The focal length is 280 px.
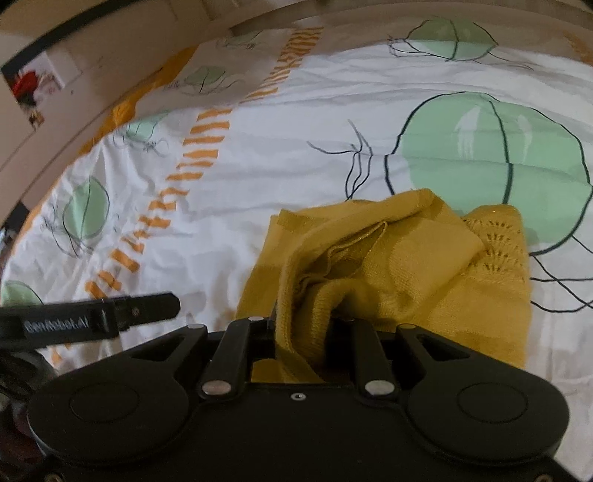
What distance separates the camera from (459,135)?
25.7cm

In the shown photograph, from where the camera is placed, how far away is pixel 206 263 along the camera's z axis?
0.892 ft

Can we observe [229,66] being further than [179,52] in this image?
No

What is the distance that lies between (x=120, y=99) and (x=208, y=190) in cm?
69.6

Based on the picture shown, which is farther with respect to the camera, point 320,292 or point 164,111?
point 164,111

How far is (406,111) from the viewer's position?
0.975 feet

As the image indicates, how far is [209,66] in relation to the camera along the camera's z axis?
0.660 m

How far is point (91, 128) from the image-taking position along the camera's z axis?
2.059 feet

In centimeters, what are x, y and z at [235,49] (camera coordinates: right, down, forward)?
(-20.2, -60.5, 69.8)

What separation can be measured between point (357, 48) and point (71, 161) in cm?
86.0

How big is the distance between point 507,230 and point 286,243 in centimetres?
17.7

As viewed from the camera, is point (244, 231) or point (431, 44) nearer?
point (244, 231)

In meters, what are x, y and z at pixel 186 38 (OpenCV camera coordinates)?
(-0.457, -0.830, 0.823)

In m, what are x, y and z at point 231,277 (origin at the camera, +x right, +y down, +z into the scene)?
(-0.063, 0.033, 0.252)

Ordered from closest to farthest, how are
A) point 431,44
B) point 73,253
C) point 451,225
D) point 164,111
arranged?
point 451,225
point 73,253
point 431,44
point 164,111

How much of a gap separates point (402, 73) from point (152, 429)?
0.552 m

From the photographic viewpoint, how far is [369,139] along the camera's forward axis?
1.039ft

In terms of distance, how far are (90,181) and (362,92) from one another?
0.552 meters

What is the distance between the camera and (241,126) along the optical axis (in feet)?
1.367

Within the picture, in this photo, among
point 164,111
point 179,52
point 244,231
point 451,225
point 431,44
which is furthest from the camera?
point 179,52

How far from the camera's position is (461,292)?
12.0 centimetres

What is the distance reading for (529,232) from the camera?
0.571 feet

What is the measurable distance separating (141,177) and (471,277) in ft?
1.756
